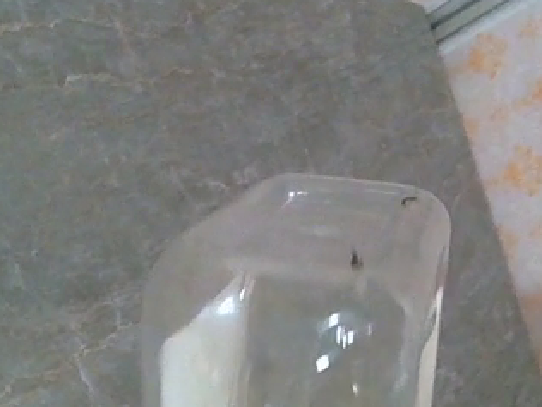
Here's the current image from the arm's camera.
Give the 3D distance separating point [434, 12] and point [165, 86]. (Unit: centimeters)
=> 44.0
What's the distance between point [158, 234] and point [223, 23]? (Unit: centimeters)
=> 19.7
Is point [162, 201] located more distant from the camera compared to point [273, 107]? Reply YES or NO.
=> NO
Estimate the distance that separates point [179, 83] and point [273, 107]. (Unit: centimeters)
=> 9.0
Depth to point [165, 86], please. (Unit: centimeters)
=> 46.9
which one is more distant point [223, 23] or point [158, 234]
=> point [223, 23]
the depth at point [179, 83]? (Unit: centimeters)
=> 47.9
